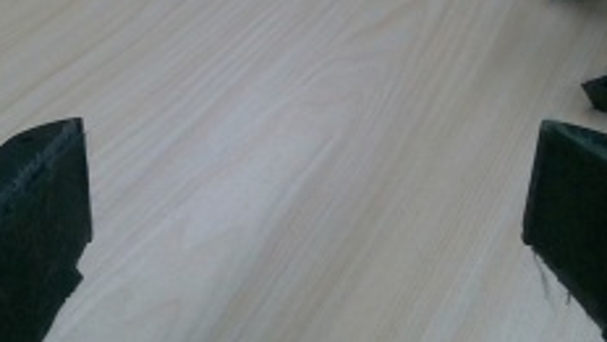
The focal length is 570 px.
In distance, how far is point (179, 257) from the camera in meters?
0.249

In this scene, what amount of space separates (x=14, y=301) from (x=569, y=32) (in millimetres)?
371

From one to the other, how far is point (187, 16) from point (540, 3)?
23.0 cm

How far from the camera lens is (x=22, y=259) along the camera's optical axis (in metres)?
0.073

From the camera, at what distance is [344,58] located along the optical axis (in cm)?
32.5

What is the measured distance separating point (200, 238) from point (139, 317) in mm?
42

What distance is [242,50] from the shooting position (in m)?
0.317

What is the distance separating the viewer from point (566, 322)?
26.1 cm

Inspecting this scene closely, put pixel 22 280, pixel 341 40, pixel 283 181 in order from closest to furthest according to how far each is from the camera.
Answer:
pixel 22 280 < pixel 283 181 < pixel 341 40

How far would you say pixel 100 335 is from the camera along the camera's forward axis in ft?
0.747

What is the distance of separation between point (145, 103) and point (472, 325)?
18.6cm

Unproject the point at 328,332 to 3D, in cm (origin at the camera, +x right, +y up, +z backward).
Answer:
(0.9, -6.6, -24.3)

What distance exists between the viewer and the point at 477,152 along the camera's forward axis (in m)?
0.304

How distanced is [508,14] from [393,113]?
12.3 cm

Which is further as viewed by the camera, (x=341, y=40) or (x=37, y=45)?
(x=341, y=40)

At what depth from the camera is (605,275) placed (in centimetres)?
8.6

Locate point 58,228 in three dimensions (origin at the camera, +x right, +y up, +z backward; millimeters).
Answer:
(-37, -9, -84)

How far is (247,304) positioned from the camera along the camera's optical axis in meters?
0.243

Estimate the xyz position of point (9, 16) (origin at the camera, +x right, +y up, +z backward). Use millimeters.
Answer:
(-169, 88, -306)

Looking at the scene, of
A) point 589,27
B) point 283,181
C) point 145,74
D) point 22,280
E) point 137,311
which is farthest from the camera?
point 589,27

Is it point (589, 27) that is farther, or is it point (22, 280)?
point (589, 27)

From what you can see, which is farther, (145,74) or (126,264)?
(145,74)

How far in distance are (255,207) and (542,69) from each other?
0.647 feet
